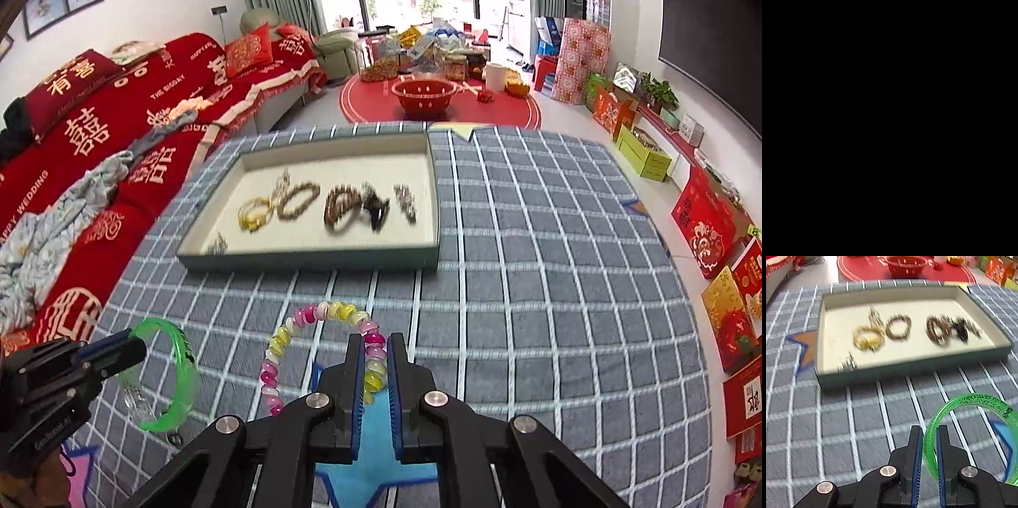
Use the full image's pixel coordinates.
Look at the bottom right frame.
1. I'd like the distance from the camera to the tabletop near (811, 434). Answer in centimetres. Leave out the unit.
21.8
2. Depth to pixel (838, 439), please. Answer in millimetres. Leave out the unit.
216
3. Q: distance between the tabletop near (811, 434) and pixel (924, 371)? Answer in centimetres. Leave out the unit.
16.6
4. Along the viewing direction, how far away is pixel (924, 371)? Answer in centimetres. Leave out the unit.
27.6
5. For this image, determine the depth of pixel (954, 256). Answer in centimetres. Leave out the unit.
96.5
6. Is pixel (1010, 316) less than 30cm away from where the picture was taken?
Nope
